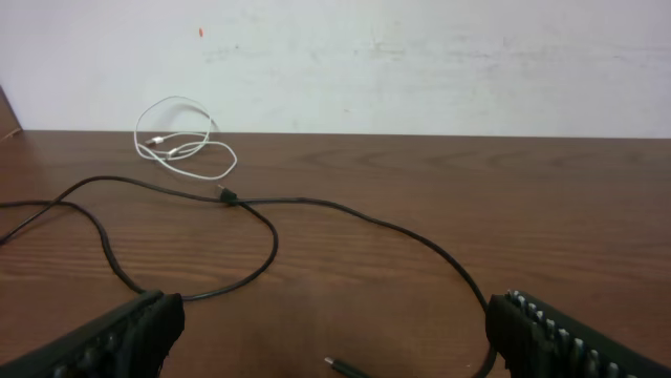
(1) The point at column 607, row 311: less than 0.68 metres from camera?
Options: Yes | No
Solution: Yes
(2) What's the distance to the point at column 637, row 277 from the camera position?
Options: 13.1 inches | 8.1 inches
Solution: 13.1 inches
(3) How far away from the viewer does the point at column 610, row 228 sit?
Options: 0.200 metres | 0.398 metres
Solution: 0.398 metres
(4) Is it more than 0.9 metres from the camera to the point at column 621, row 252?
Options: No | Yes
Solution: No
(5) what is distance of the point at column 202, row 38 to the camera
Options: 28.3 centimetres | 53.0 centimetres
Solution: 53.0 centimetres
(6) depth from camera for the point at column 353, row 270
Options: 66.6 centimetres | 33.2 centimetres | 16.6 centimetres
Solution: 33.2 centimetres
